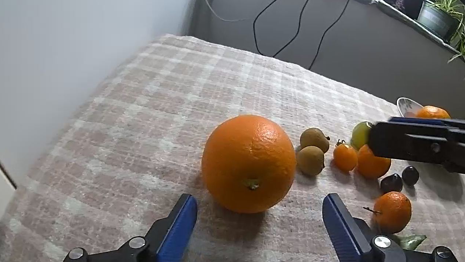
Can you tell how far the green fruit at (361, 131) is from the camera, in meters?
0.251 m.

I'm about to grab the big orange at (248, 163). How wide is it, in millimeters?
57 mm.

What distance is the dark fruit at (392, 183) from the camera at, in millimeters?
206 mm.

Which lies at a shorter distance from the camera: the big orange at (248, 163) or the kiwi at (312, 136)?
The big orange.

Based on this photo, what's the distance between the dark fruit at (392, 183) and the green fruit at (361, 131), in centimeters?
7.4 cm.

